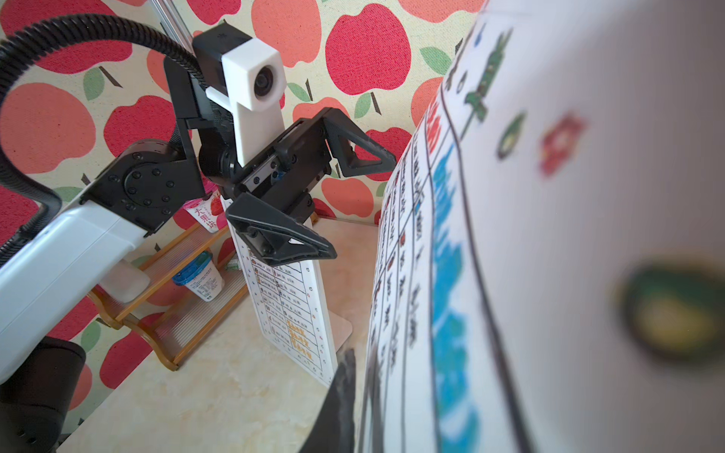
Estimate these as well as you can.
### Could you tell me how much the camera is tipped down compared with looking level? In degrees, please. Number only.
37

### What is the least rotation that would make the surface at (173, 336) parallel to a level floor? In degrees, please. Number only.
1

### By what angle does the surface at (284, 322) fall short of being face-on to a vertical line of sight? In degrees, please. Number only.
70

